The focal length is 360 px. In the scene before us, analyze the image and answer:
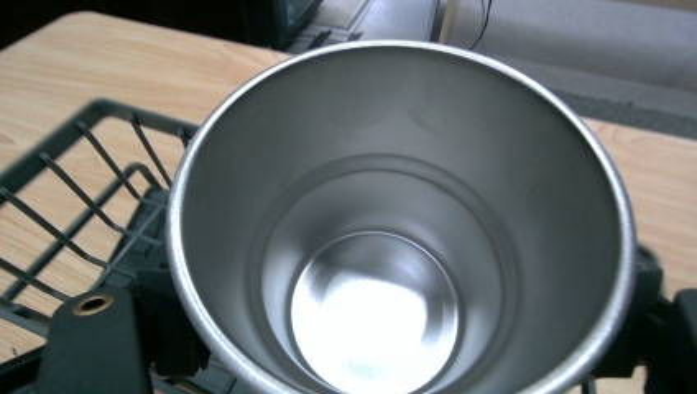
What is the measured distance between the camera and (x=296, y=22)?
150.7cm

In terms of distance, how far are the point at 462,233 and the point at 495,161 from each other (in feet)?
0.07

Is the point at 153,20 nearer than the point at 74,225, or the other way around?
the point at 74,225

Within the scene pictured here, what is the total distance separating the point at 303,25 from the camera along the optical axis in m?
1.66

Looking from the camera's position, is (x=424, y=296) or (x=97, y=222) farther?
(x=97, y=222)

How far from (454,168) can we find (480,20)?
1960 millimetres

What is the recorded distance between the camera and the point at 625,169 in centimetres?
27.6

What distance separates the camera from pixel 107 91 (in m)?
0.33

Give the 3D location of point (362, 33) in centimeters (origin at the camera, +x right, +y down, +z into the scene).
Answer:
(6.8, -75.6, 165.0)

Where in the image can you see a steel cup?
(403, 222)

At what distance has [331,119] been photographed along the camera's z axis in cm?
7.9

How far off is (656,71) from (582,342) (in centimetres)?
204.7

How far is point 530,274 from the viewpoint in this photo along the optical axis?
70mm

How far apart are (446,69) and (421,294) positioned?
58 mm

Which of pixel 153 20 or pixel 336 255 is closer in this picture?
pixel 336 255

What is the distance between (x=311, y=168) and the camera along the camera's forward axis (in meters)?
0.09

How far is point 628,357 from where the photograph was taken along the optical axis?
0.215 feet

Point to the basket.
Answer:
[73,197]

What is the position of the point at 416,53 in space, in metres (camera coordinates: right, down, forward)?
(0.014, -0.028, 0.070)
